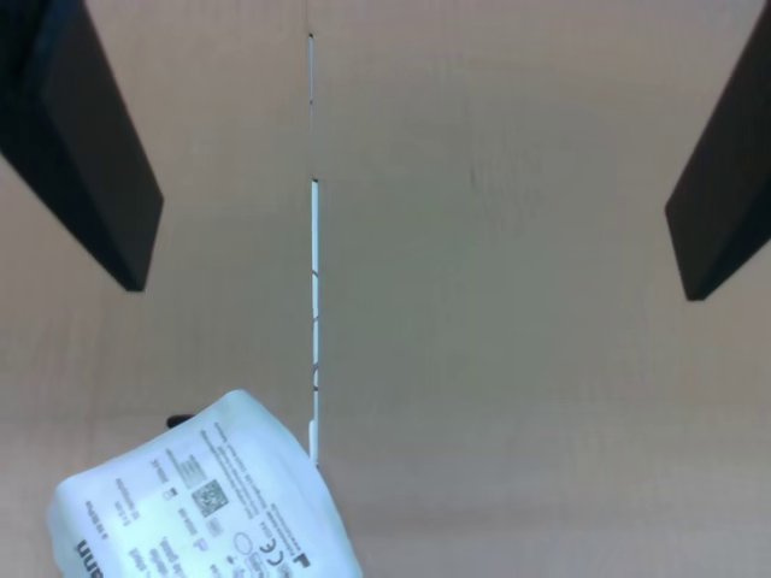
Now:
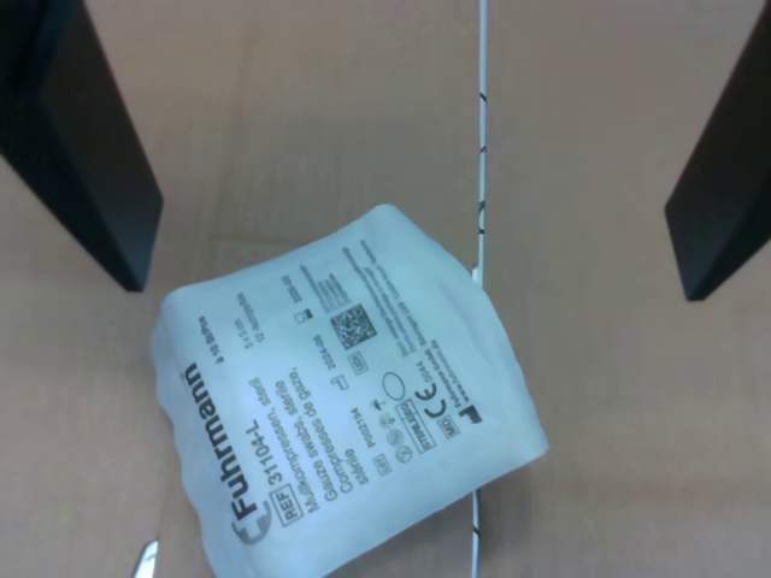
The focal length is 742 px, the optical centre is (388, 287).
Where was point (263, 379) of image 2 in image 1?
[140, 549]
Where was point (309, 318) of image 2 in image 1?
[174, 495]
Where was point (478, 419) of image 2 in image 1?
[308, 564]
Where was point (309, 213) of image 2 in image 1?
[174, 386]
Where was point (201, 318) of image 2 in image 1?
[88, 502]
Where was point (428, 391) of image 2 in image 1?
[269, 545]
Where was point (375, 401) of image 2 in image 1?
[229, 557]
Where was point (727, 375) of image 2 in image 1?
[501, 490]
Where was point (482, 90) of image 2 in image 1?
[314, 268]
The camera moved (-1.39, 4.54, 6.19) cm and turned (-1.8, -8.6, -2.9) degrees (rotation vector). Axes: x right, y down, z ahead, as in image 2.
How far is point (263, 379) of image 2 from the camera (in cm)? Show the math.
In image 1: (140, 549)
Lens distortion: small
Corrected for the turn = (140, 549) rotated by (1.8, 8.6, 2.9) degrees = (249, 504)
Parallax in y = 504 - 379 = 125 px
Pixels from centre = 504 - 287 = 217 px
Depth = (focal length * move down - pixels from centre * move ahead) / parallax = (742 * 4.54 - 217 * 6.19) / 125 = (3368.68 - 1343.23) / 125 = 2025.45 / 125 = 16.2 cm
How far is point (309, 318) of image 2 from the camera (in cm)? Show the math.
In image 1: (174, 495)
Lens distortion: small
Corrected for the turn = (174, 495) rotated by (1.8, 8.6, 2.9) degrees = (282, 456)
Parallax in y = 456 - 318 = 138 px
Pixels from centre = 456 - 287 = 169 px
Depth = (focal length * move down - pixels from centre * move ahead) / parallax = (742 * 4.54 - 169 * 6.19) / 138 = (3368.68 - 1046.11) / 138 = 2322.57 / 138 = 16.8 cm
